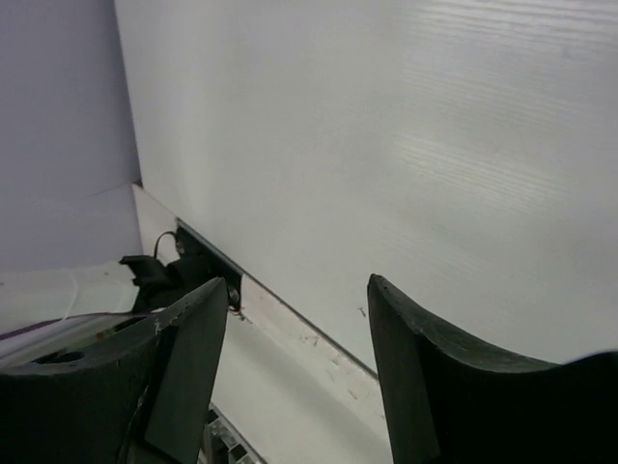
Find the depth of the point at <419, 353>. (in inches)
roughly 3.2 in
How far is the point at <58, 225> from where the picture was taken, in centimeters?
roughly 74.5 cm
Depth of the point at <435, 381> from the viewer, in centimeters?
roughly 7.1 cm
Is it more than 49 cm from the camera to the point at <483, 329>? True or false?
false
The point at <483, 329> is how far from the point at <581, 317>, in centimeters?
roughly 7.6 cm
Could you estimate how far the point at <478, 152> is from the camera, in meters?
roughly 0.278 m
